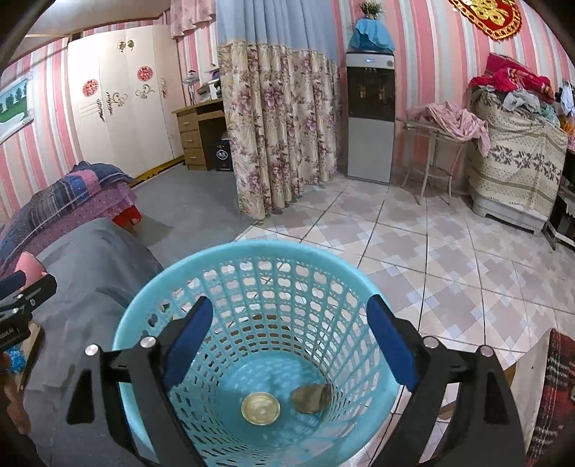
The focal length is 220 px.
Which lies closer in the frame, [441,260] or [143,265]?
[143,265]

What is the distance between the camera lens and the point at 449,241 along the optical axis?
975 millimetres

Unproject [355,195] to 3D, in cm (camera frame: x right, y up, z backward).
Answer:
(46.3, 27.7, -145.6)

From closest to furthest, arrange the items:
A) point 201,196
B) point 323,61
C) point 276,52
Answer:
point 276,52 < point 323,61 < point 201,196

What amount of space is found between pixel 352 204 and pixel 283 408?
1254mm

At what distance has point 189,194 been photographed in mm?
1734

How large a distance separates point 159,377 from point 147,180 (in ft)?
9.715

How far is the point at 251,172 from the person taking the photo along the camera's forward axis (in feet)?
3.368

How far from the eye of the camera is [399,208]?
128.9 cm

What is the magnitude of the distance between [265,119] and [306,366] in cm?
101.9

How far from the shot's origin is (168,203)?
163.1 centimetres

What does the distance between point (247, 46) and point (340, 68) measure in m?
1.133

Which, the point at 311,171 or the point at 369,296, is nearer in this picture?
the point at 369,296

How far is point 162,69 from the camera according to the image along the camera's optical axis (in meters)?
1.940

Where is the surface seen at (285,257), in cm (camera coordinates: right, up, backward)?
(-0.3, -2.6, -26.1)

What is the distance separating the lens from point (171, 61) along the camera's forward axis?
1999 millimetres

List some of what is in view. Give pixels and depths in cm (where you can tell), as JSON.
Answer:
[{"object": "floral curtain", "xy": [273, 144], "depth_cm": 105.8}, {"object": "plaid cloth", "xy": [553, 394]}, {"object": "round pale lid", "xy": [261, 408], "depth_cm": 26.9}, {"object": "tiled floor", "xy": [448, 258], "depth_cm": 87.3}, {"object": "light blue basket", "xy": [143, 323], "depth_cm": 18.0}, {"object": "brown cardboard roll", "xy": [311, 397], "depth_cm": 26.5}]

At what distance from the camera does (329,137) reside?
1380mm
